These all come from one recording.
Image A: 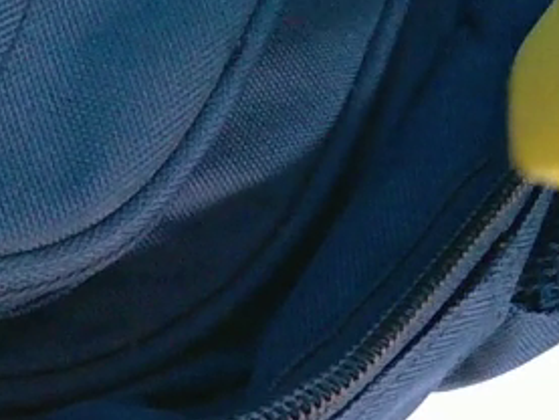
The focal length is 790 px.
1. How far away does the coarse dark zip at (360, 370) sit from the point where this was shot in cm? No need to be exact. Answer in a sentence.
It's about 12 cm away.
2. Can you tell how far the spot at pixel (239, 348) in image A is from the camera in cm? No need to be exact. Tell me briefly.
About 15 cm.
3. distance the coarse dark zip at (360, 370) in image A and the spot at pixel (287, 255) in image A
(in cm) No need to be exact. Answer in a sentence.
I get 4 cm.
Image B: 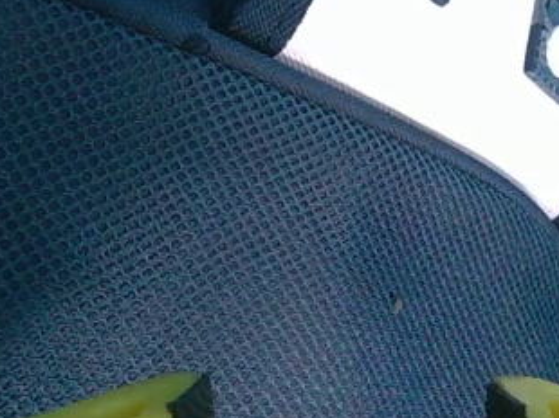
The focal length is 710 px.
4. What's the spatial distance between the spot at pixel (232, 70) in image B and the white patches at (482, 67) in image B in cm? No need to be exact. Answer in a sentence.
That's roughly 6 cm.
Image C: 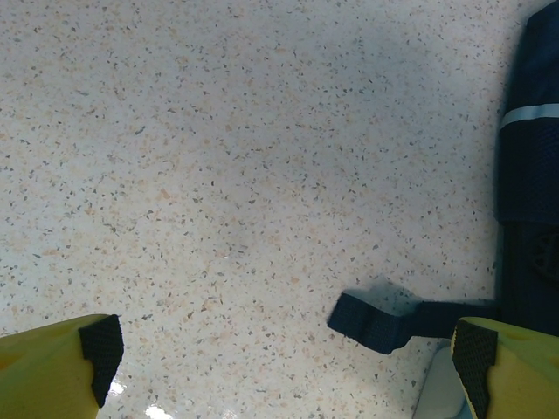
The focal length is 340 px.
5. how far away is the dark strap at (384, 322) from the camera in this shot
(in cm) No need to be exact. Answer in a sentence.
It's roughly 22 cm from the lens.
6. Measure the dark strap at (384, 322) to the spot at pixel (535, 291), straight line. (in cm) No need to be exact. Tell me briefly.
Roughly 10 cm in a straight line.
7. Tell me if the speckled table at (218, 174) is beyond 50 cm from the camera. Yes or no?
No
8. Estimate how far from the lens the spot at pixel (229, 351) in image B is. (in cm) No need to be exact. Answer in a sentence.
I'd say 12 cm.
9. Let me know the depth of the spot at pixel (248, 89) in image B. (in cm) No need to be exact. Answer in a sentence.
I'd say 11 cm.
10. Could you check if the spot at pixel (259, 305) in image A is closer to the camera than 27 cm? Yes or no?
Yes
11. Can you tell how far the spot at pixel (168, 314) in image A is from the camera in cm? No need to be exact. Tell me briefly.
14 cm from the camera.
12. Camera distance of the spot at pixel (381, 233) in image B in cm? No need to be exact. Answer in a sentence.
It's roughly 13 cm from the lens.
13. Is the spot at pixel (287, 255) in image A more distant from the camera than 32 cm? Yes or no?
No
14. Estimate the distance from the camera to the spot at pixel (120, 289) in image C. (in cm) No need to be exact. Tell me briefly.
About 21 cm from the camera.
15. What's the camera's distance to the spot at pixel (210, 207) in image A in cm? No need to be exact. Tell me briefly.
14 cm.
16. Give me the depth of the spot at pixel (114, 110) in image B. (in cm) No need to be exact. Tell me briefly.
11 cm from the camera.
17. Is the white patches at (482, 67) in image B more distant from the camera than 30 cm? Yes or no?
No
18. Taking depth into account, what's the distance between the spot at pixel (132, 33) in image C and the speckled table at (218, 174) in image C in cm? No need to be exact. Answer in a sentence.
My estimate is 11 cm.
